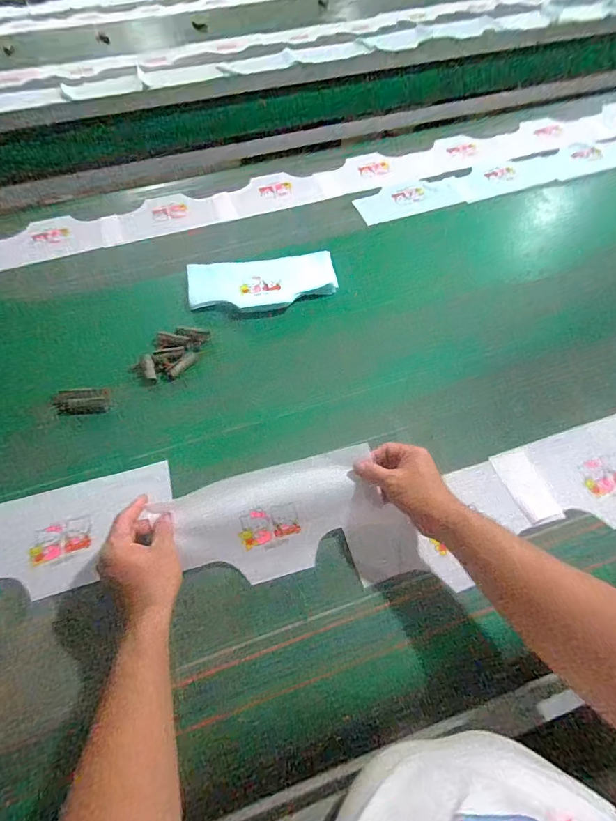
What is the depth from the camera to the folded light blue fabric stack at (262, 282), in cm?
83.4
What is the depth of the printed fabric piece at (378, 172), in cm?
107.8
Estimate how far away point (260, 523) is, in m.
0.551
